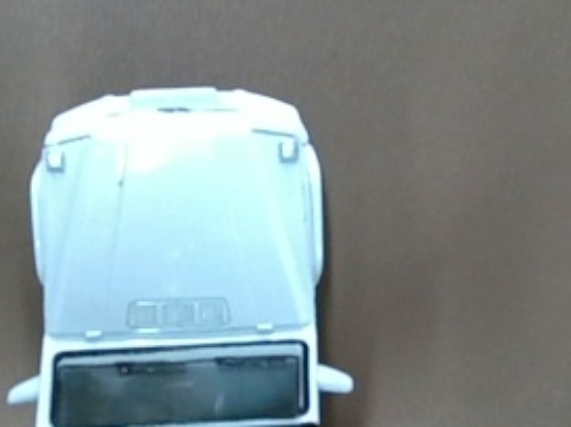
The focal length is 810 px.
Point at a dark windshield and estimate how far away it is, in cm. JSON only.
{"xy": [220, 381], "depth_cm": 12.8}
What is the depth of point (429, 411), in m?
0.175
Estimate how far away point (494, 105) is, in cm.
16.5
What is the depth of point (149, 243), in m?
0.133
